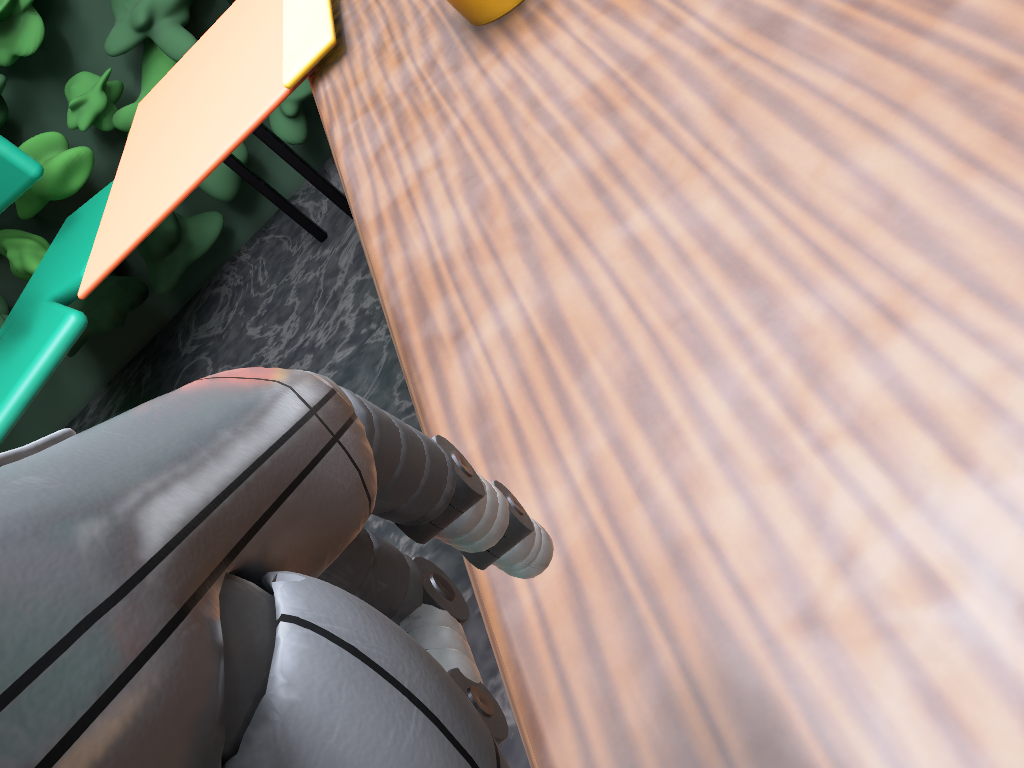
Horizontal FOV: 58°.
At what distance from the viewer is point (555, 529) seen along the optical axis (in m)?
0.31

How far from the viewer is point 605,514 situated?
0.30 metres

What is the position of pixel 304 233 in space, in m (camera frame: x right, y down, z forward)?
(-0.608, -0.441, 2.728)

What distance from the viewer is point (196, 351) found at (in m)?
2.78

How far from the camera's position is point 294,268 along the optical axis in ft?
8.63

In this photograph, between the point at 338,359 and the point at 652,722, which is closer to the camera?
the point at 652,722

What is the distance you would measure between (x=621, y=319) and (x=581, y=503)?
7.7 centimetres

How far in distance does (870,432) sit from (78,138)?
291.4 centimetres

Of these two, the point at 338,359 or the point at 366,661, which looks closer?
the point at 366,661

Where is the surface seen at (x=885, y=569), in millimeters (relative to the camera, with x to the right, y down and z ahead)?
(91, 45, 228)

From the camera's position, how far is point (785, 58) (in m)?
0.37

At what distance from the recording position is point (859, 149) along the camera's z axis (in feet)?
1.03

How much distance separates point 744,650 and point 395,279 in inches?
11.92

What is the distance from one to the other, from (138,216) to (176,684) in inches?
35.61

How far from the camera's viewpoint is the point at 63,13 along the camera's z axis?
2537 mm

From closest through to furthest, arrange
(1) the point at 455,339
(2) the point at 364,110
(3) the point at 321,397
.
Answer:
(3) the point at 321,397, (1) the point at 455,339, (2) the point at 364,110

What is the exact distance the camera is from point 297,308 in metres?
2.46

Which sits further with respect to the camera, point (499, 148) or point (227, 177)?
point (227, 177)

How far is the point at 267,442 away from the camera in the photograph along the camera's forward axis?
94 mm

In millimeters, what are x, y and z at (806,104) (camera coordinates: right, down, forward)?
(109, -104, 346)

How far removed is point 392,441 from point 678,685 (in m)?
0.15

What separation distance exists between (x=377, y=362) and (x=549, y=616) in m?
1.75

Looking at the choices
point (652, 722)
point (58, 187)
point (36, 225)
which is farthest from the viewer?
point (36, 225)
